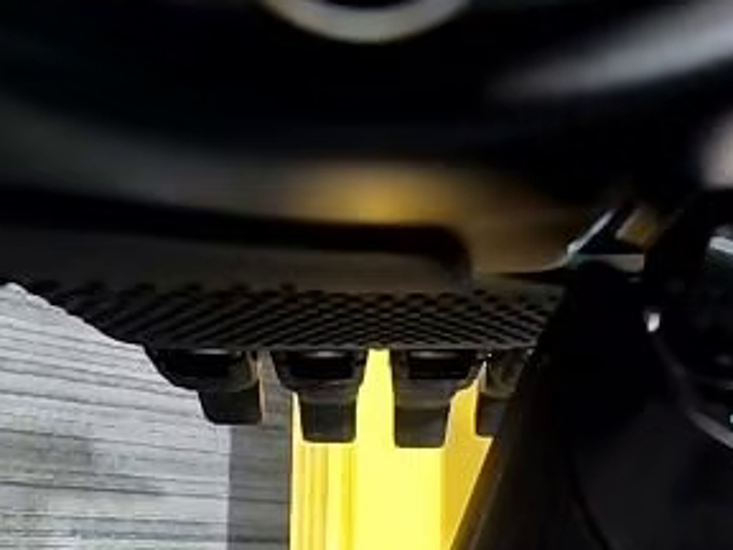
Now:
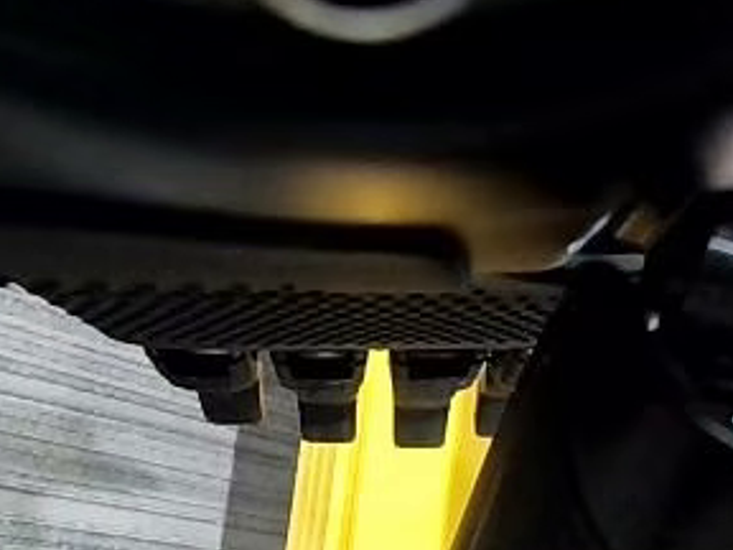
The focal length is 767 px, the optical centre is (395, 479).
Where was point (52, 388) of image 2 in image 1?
[49, 382]
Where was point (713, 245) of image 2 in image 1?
on the gripper
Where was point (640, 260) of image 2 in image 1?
on the gripper
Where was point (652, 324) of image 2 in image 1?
on the gripper
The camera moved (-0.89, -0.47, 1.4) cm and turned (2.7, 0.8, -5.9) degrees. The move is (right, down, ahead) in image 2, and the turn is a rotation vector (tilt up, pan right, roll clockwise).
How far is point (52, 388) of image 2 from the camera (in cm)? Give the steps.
Same point in image 1: (49, 382)
Lens distortion: small
Corrected for the turn = (49, 382) rotated by (-2.7, -0.8, 5.9) degrees = (48, 382)
Shift in y = 382 - 388 = -6 px, too small to triangulate
Depth ~ 55.7 cm
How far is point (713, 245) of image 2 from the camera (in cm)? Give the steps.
Same point in image 1: it moves with the camera, so can't triangulate
Depth ~ 5.4 cm
